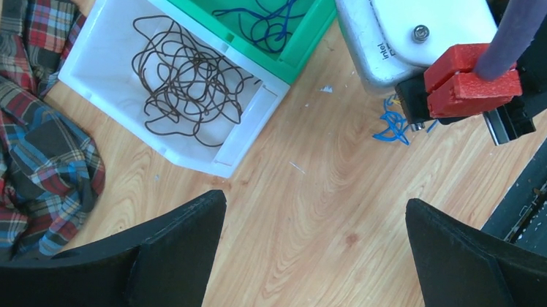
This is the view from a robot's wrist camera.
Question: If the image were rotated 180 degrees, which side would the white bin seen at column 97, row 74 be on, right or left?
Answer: right

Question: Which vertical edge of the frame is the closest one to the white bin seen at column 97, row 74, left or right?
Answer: left

